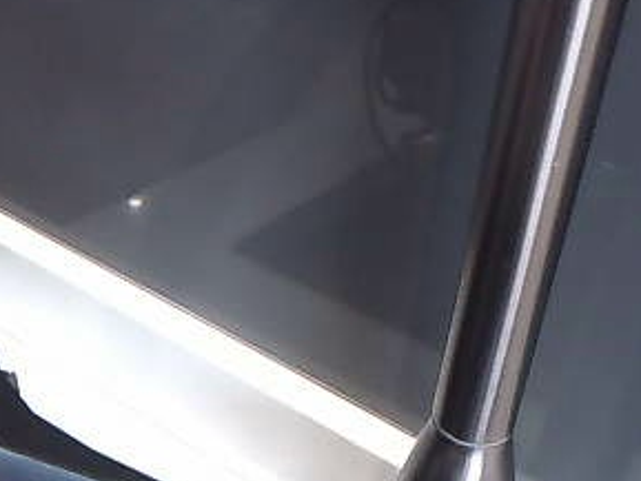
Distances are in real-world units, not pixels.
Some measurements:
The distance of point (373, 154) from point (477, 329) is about 12.7 cm.
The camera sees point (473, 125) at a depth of 31.6 cm.
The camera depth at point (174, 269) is 43.6 cm.
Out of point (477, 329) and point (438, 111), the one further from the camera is point (438, 111).
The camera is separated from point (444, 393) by 24.4 cm.
